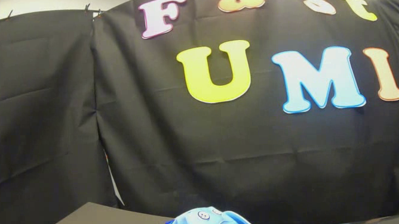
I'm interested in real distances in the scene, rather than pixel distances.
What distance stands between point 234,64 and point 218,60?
7.6cm

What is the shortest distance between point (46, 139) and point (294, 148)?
1.038m

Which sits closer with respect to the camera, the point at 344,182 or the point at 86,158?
the point at 344,182

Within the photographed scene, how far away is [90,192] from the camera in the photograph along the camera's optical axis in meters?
0.741

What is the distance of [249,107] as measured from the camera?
2.618ft

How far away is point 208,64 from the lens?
86.5 cm

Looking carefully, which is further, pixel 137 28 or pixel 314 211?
pixel 137 28

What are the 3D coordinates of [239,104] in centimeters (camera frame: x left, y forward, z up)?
(-16.7, 81.3, 4.3)

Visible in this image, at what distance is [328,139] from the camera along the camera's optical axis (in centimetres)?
66.5

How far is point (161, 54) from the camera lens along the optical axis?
0.908m

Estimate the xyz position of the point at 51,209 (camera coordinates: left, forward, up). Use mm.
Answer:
(641, 548, -409)

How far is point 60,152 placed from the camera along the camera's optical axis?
679mm

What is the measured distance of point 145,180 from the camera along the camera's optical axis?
888 mm

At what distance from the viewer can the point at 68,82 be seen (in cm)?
79.4

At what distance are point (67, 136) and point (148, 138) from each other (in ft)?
1.288

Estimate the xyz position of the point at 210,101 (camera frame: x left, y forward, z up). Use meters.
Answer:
(-0.047, 0.851, 0.056)

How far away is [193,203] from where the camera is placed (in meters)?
0.857

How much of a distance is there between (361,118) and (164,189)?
3.291 ft

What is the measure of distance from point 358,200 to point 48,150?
1407 millimetres

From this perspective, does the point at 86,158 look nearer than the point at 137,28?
Yes

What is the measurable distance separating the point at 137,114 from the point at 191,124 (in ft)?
0.877
